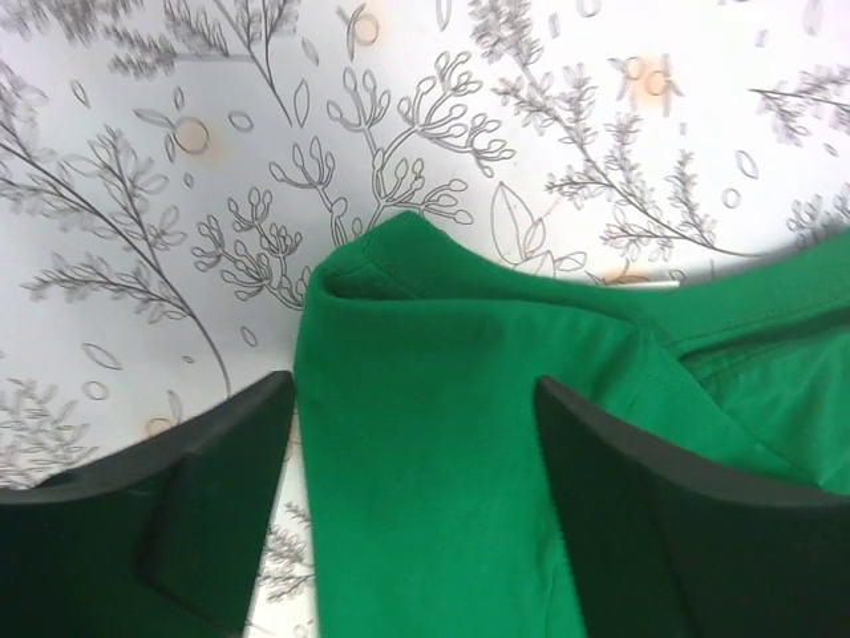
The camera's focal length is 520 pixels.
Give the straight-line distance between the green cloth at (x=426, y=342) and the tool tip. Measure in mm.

19 mm

